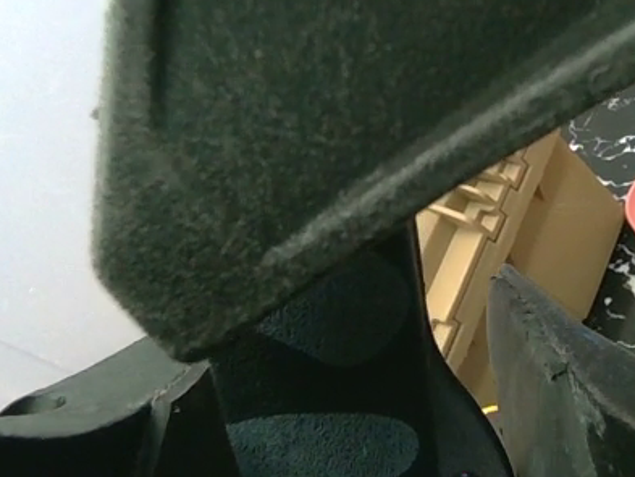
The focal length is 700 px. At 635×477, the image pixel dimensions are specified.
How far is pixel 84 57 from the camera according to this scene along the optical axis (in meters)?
0.58

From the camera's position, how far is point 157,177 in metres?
0.06

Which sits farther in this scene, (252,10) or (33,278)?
(33,278)

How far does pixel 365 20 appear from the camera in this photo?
4.9 cm

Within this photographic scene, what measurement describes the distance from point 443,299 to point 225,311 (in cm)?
39.9

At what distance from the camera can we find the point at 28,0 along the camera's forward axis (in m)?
0.56

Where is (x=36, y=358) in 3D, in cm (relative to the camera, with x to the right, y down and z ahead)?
(-22.9, 9.7, 61.2)

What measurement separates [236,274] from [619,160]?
63.2 centimetres

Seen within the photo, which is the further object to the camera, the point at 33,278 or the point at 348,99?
the point at 33,278

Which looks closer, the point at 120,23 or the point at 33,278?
the point at 120,23

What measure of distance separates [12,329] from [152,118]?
1.959 feet

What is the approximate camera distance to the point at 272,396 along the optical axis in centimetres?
9.5

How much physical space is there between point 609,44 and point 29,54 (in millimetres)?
588

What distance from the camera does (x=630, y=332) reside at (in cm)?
53.9

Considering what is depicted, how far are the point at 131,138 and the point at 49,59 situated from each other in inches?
22.34

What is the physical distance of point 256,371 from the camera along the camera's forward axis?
9.3 centimetres

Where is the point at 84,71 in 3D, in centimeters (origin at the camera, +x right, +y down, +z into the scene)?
(-18.6, -13.6, 58.2)

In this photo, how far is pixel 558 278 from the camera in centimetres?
53.2

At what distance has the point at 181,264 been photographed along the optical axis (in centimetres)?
5.8

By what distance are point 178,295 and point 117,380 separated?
32mm

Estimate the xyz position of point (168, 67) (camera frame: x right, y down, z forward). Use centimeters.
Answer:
(-1.1, -1.3, 5.3)
